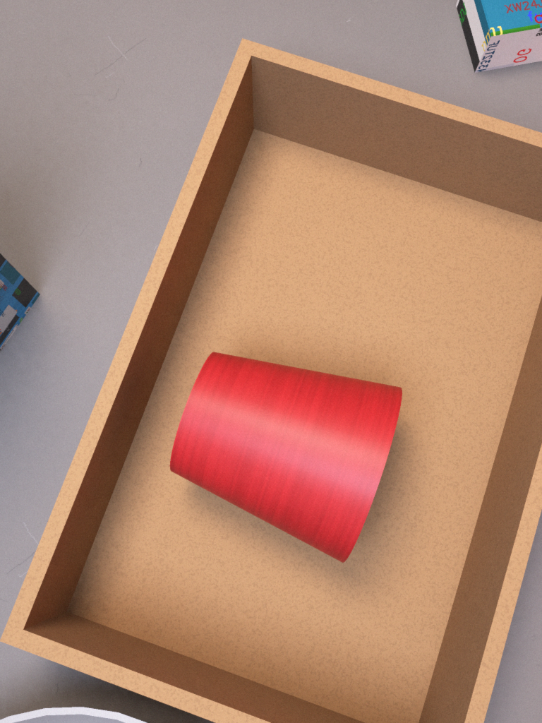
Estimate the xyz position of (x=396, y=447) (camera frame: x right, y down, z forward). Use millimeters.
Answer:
(67, 46, 414)

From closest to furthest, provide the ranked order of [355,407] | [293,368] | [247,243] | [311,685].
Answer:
[355,407], [293,368], [311,685], [247,243]

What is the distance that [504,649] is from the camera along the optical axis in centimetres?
39.6

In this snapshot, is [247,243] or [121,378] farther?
[247,243]

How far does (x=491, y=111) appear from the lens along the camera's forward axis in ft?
1.50

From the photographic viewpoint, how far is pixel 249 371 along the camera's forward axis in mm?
354

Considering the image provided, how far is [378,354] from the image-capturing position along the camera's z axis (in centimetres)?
42.5

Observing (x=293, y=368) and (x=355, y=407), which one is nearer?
(x=355, y=407)

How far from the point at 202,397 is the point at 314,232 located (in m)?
0.14

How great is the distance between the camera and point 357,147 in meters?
0.43

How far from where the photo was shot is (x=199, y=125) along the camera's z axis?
1.497ft

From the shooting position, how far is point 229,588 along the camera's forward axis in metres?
0.40

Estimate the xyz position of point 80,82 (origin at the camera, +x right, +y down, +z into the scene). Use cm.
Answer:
(-11.3, -16.6, 46.2)

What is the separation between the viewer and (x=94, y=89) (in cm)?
46.1

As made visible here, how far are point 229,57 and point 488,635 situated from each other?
1.143 feet

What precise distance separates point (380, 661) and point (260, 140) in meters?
0.29

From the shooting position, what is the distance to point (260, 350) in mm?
425

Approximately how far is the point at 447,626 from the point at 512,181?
234 mm

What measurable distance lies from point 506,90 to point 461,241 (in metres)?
0.10

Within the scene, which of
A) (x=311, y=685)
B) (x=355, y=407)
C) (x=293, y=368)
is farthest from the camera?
(x=311, y=685)

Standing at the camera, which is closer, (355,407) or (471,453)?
(355,407)

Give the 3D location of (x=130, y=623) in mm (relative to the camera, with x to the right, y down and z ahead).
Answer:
(-71, 133, 395)

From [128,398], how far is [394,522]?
0.15m
